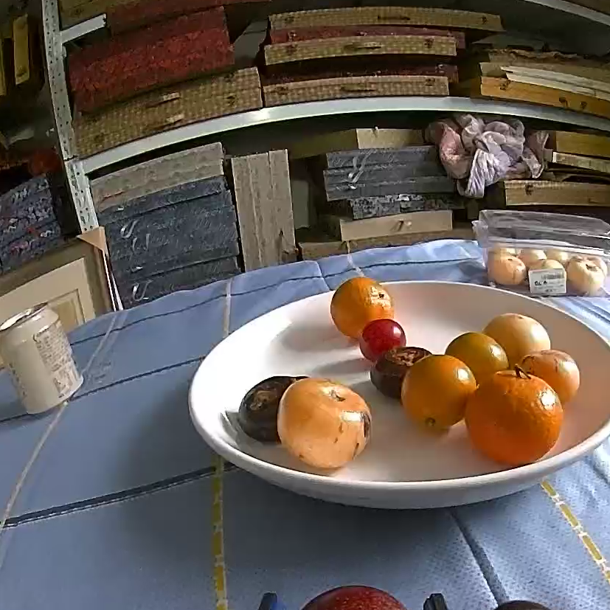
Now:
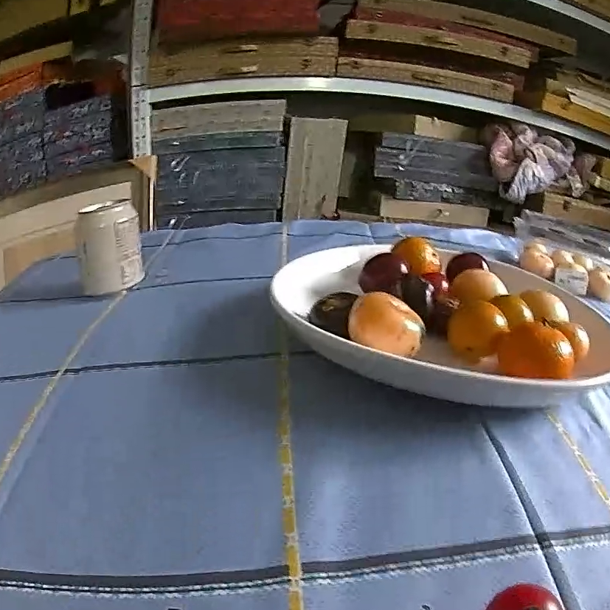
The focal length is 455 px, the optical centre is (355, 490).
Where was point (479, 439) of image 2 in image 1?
[452, 548]
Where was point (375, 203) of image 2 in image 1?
[335, 227]
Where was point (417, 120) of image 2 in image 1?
[358, 134]
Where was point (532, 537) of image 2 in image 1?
out of view
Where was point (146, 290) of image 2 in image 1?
[86, 397]
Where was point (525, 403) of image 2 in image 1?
[508, 491]
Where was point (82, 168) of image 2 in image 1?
[35, 252]
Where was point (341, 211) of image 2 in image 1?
[301, 243]
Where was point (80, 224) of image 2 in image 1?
[2, 343]
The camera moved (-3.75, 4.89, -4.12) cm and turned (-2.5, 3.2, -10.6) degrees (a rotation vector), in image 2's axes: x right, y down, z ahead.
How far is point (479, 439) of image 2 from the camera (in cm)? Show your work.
Same point in image 1: (452, 548)
Lens distortion: small
Corrected for the turn = (452, 548) rotated by (2.5, -3.2, 10.6) degrees = (415, 542)
Disparity in y = 542 - 439 = 103 px
Pixels from centre = 542 - 490 = 52 px
Depth = (focal length * move down - pixels from centre * move ahead) / disparity = (455 * 4.89 - 52 * (-4.12)) / 103 = (2224.95 - (-214.24)) / 103 = 2439.19 / 103 = 23.7 cm
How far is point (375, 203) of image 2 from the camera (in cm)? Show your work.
Same point in image 1: (335, 227)
Lens distortion: too large to triangulate
Estimated depth: about 119.4 cm
